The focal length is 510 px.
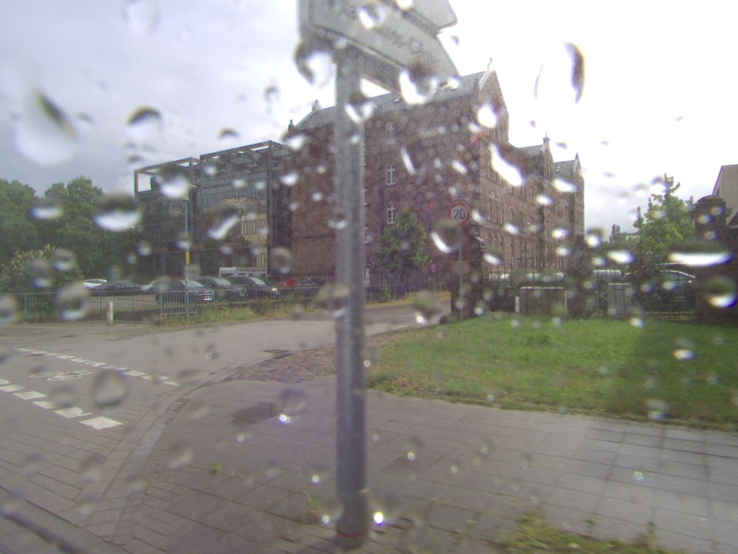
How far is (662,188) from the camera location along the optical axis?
3498 cm

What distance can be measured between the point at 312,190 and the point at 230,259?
49.0ft

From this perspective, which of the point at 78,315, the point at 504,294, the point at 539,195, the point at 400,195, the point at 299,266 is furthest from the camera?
the point at 539,195

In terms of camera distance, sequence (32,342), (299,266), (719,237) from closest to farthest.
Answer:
(719,237) → (32,342) → (299,266)

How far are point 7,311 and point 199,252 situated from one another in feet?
153

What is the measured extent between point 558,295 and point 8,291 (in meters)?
20.8

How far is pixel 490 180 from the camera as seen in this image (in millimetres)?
48850

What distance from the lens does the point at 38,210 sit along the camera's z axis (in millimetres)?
69329

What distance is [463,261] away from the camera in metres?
15.0

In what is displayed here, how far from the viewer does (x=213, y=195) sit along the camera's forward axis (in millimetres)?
65086

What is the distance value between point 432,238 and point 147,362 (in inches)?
1623

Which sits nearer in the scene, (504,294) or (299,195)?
(504,294)

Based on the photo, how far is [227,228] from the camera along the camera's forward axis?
63887 mm

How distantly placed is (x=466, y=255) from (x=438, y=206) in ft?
113

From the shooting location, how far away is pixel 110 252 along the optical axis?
6998cm

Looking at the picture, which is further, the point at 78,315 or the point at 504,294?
the point at 78,315

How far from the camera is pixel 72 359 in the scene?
31.6 ft

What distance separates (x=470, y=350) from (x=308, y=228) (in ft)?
161

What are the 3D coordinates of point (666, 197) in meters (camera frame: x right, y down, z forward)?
(20.08, -5.15, 34.50)

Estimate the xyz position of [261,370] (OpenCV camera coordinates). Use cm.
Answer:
(-179, 150, 856)

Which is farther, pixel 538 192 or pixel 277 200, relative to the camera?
pixel 538 192

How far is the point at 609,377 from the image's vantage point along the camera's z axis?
666 cm

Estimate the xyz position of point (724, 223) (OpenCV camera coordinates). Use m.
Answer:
(8.17, -1.18, 11.73)
